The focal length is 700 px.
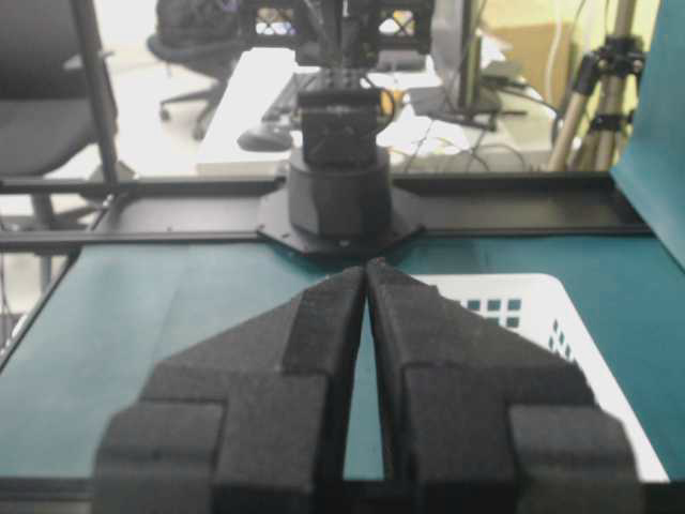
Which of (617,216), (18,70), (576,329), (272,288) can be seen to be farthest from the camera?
(18,70)

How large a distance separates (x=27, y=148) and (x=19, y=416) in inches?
58.46

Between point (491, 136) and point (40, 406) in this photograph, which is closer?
point (40, 406)

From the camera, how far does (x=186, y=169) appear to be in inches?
108.93

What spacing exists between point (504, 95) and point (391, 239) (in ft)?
2.710

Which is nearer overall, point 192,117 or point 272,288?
point 272,288

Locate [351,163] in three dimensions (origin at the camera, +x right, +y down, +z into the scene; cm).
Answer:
(1.4, -10.8, 72.3)

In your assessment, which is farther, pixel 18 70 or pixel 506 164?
pixel 18 70

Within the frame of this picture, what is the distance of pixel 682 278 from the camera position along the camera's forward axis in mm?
723

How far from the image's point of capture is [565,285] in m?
0.711

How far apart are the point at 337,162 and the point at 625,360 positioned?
336 millimetres

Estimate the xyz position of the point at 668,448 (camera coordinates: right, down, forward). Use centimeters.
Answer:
(24.4, 13.4, 51.4)

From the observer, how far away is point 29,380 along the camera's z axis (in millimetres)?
579

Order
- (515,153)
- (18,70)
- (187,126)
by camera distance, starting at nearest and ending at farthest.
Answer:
(515,153)
(18,70)
(187,126)

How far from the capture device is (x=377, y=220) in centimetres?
75.9

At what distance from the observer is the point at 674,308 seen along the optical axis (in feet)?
2.214

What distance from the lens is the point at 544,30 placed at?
2.142 m

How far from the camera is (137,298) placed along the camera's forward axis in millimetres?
688

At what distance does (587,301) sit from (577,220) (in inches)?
7.29

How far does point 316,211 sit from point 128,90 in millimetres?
3203

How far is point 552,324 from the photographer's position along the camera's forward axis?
533 millimetres

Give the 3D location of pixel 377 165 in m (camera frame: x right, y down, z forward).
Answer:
(0.041, -0.107, 0.731)

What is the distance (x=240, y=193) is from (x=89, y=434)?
0.436 metres
